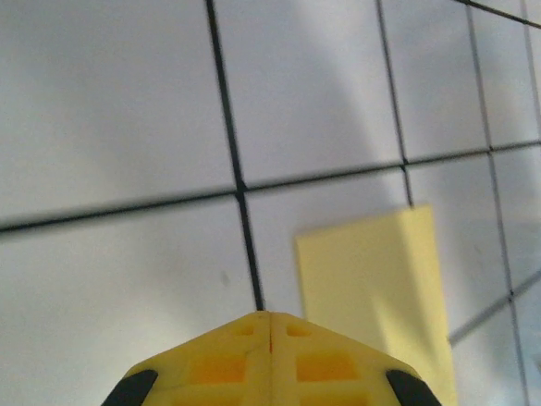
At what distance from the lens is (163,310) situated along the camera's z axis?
0.11 m

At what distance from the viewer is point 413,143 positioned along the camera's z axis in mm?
195

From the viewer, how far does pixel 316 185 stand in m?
0.15

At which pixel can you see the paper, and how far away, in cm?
(374, 298), 16.7 cm

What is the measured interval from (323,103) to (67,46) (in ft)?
0.32

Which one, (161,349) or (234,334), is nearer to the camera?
(234,334)

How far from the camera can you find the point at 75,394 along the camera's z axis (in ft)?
0.31

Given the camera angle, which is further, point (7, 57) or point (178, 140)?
point (178, 140)

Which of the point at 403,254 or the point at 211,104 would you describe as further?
the point at 403,254

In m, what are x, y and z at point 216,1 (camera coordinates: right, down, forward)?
(-0.019, -0.072, 0.128)

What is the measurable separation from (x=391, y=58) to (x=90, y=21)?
0.14m

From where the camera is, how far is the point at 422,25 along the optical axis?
0.21 m

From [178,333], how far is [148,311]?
0.01 metres

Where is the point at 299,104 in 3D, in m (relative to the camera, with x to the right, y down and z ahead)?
(0.012, -0.040, 0.148)

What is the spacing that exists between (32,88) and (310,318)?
12.0 centimetres

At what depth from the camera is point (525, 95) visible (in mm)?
292

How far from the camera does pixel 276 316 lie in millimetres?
88

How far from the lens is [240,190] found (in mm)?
129
